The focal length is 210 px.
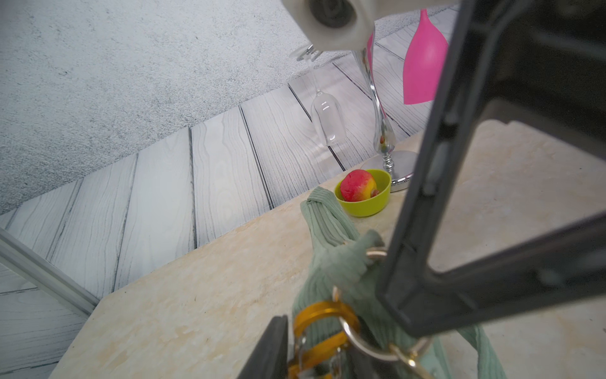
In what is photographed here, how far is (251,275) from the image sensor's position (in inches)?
14.82

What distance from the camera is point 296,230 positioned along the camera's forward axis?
431mm

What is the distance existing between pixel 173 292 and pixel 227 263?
0.368 ft

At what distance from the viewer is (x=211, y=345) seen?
29.6 cm

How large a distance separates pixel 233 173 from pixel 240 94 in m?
0.208

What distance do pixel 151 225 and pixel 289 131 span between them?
0.395 metres

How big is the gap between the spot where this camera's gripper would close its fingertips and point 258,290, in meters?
0.276

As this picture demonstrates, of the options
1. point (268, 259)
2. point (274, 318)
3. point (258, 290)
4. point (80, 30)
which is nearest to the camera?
point (274, 318)

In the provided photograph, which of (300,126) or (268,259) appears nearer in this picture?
(268,259)

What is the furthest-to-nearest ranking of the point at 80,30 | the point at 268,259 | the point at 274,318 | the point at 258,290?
1. the point at 80,30
2. the point at 268,259
3. the point at 258,290
4. the point at 274,318

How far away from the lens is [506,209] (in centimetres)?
30.0

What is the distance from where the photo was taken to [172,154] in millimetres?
567

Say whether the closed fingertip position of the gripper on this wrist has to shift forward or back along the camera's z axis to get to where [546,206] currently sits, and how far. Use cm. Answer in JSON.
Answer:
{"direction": "forward", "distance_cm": 18.7}

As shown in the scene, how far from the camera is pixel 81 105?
0.523 meters

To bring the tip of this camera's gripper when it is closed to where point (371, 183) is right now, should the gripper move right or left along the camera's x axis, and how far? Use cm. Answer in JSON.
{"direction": "right", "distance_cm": 11.3}

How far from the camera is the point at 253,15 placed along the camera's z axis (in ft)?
1.577

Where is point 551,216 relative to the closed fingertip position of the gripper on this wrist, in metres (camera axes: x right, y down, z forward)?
(0.308, -0.033, 0.175)

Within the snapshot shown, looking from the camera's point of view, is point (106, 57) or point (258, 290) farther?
point (106, 57)

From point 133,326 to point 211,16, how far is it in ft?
1.986

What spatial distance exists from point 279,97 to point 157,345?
52.7 cm

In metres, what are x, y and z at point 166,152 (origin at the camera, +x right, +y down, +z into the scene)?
(-0.388, -0.122, 0.572)

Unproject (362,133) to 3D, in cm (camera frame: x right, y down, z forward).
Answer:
(14.6, -17.6, 59.1)

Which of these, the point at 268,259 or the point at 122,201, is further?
the point at 122,201

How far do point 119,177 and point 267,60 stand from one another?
481mm

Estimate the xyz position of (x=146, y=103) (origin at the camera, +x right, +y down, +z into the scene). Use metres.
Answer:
(-0.425, -0.236, 0.548)

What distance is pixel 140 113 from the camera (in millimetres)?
558

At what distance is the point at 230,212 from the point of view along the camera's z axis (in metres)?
0.539
